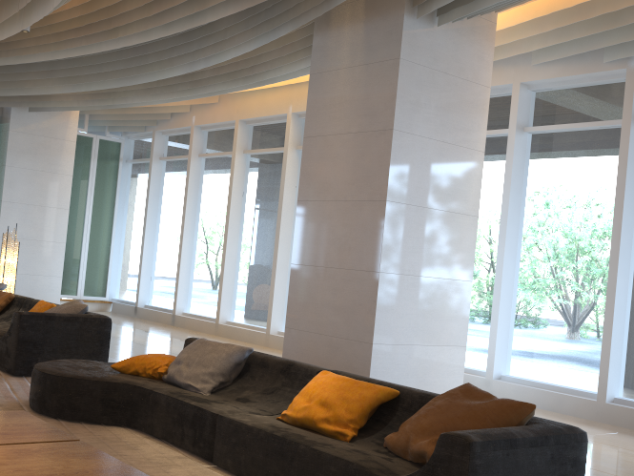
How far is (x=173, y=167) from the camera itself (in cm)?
1556

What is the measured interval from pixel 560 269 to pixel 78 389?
542cm

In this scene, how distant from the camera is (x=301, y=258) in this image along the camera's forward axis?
8184 millimetres

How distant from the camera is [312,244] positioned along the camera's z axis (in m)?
8.09

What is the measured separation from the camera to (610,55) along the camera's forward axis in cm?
855

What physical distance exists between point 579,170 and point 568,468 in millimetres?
5607

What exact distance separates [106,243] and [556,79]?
10.1 metres

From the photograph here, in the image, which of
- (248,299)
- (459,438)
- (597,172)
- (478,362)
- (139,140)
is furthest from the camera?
(139,140)

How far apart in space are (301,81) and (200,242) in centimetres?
371

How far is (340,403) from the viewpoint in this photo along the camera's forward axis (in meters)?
4.73

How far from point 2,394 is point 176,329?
24.5ft

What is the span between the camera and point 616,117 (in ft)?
28.6

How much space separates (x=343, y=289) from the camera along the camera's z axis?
25.2 feet

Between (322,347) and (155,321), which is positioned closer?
(322,347)

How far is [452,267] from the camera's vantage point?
26.1ft

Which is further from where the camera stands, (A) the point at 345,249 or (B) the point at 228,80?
(B) the point at 228,80

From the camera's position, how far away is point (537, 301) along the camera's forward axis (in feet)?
30.3

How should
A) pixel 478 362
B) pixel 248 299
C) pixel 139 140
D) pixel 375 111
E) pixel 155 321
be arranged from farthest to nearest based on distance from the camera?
pixel 139 140
pixel 155 321
pixel 248 299
pixel 478 362
pixel 375 111

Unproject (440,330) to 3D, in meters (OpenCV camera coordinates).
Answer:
(1.15, 0.86, 7.88)

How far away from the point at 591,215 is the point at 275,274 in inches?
202

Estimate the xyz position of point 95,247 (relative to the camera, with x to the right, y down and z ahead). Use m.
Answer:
(-4.31, 0.19, 16.41)

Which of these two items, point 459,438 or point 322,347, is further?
point 322,347

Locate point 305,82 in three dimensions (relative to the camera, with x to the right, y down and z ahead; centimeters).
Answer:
(-17, -227, 1241)
